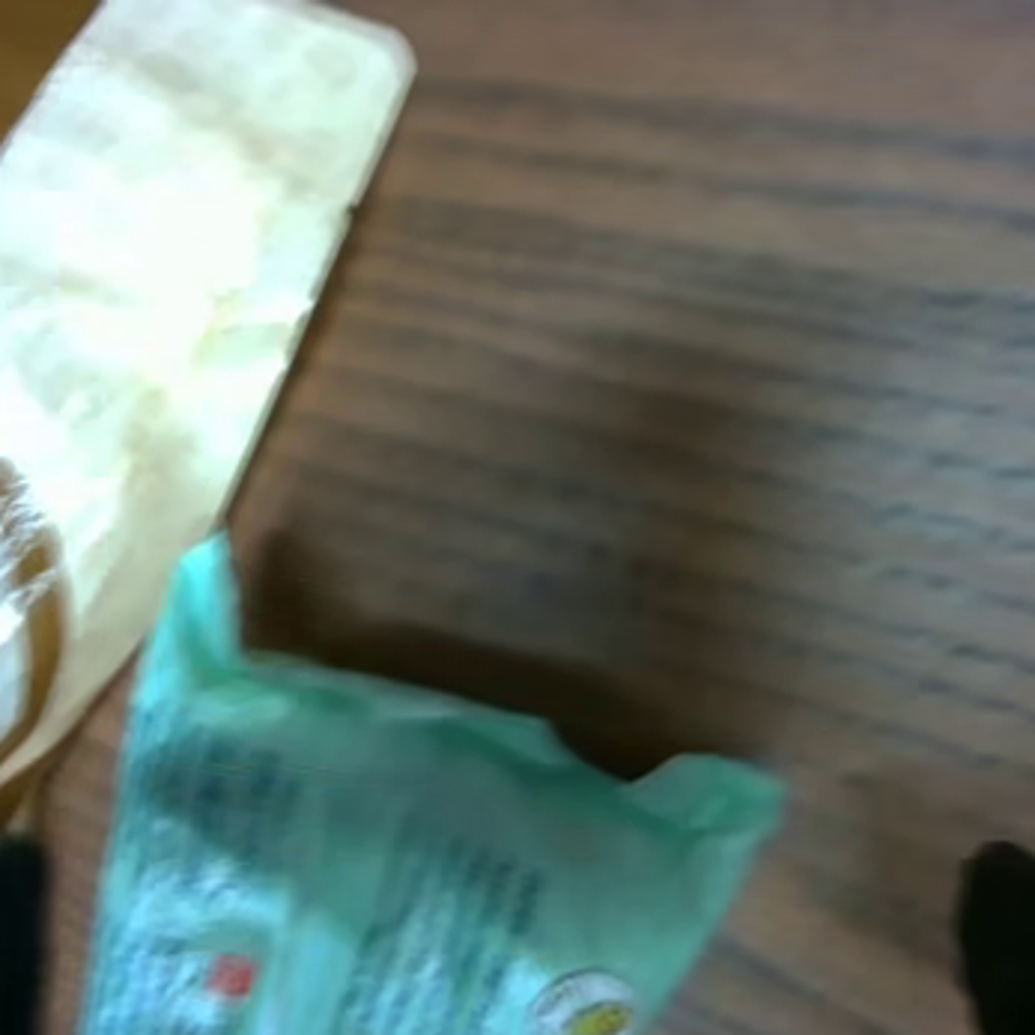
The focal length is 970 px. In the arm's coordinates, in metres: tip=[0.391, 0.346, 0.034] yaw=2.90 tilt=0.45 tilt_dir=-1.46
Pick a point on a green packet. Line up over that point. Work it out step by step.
Green packet: pixel (401, 899)
Going straight down, the gripper lands at: (543, 852)
Gap right in the image ≈ -0.016 m
Gap up in the image ≈ -0.006 m
Image right, in the arm's axes = (cos(yaw), sin(yaw)) = (cos(2.90), sin(2.90)) = (-0.971, 0.239)
Image up, in the arm's axes = (-sin(yaw), cos(yaw)) = (-0.239, -0.971)
Move = gap right · image right + gap up · image up = -0.016 · (-0.971, 0.239) + (-0.006) · (-0.239, -0.971) = (0.017, 0.002) m
Goal = tip + move = (0.391, 0.346) + (0.017, 0.002) = (0.408, 0.348) m
Distance to move = √(0.017² + 0.002²) = 0.017 m
Lined up before moving (within 0.02 m)? 0.017 < 0.02, so yes
